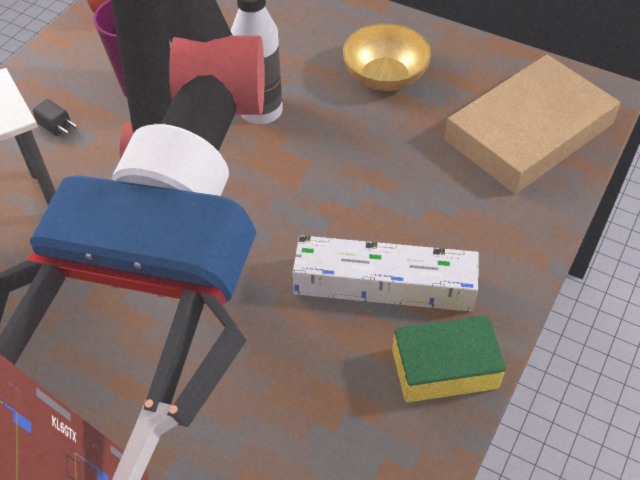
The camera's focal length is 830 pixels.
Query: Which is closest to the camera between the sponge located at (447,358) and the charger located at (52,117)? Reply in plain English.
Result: The nearer to the camera, of the sponge located at (447,358) and the charger located at (52,117), is the sponge.
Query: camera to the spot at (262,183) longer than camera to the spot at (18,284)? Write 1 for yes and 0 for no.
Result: 1
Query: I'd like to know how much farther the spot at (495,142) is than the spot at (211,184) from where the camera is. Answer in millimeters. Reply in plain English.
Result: The depth of the spot at (495,142) exceeds that of the spot at (211,184) by 380 millimetres.
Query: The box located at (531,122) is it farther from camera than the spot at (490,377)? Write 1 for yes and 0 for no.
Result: 1
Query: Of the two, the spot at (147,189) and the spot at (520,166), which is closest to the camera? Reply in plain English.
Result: Of the spot at (520,166) and the spot at (147,189), the one nearer the lens is the spot at (147,189).
